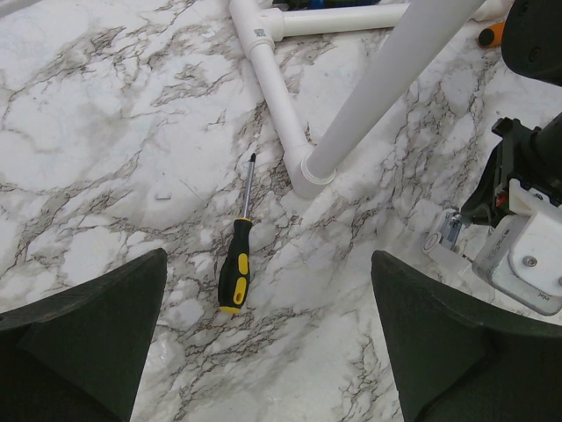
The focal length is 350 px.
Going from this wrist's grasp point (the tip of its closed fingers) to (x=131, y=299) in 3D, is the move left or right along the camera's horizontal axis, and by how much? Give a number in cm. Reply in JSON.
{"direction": "left", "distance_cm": 4.4}

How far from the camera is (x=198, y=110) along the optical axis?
359 millimetres

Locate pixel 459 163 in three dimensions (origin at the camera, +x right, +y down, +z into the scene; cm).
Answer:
(21.0, -6.2, 40.9)

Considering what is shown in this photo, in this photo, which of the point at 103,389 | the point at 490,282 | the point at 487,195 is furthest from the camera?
the point at 487,195

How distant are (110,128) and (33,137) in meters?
0.066

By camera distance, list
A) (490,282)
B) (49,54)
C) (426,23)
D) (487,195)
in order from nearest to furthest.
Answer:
(426,23)
(490,282)
(487,195)
(49,54)

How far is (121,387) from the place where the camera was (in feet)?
0.353

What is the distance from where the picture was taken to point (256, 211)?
34.0cm

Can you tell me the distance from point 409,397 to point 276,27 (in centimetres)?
37.9

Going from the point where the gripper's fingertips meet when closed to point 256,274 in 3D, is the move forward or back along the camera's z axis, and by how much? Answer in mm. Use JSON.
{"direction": "forward", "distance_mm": 173}

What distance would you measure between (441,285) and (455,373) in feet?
0.093

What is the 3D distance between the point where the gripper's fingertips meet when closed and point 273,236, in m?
0.187

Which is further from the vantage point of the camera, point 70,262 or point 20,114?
point 20,114

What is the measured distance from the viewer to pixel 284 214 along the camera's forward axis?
1.131ft

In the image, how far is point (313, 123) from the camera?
15.07 inches

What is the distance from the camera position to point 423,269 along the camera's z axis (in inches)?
14.10

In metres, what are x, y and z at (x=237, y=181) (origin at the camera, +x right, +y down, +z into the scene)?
(-0.046, -0.034, 0.344)

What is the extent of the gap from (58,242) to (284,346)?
0.713 ft

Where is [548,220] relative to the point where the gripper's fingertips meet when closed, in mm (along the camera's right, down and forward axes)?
(141, -16, 24)

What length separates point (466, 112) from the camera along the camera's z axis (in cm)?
43.5

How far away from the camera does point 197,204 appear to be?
0.330 meters

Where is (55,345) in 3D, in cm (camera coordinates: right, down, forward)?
(-5.1, 2.9, 7.6)

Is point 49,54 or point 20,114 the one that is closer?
point 20,114

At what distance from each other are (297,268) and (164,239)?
0.126 meters

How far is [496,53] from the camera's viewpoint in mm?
478

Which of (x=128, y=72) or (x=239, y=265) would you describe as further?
(x=128, y=72)
